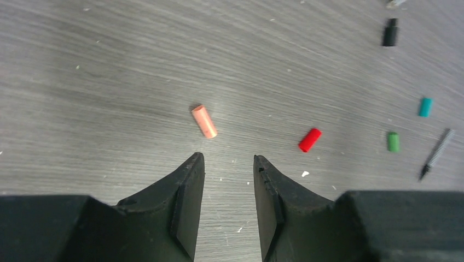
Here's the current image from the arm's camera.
> Would the red cap seen at column 308, row 141 get closer to the centre if the camera's view shifted left?
no
> Scanning the image right to left, which of the red cap seen at column 308, row 141 or the salmon pink pen cap seen at column 200, row 114 would the arm reach last?
the salmon pink pen cap
